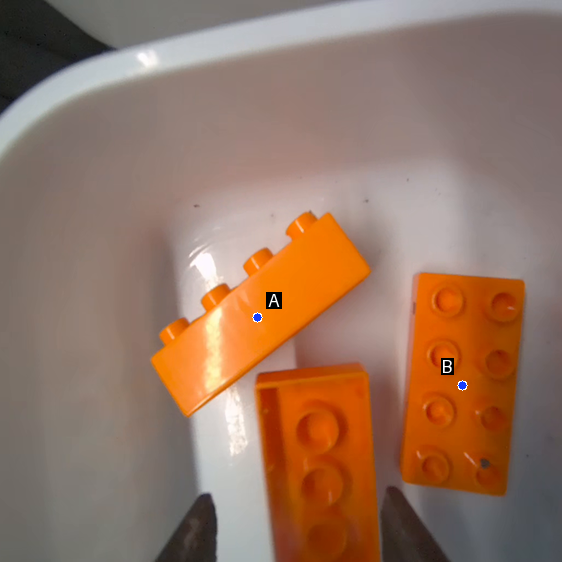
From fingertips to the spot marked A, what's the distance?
about 4.8 cm
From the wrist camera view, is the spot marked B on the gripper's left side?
no
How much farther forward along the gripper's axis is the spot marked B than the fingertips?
about 2.9 cm
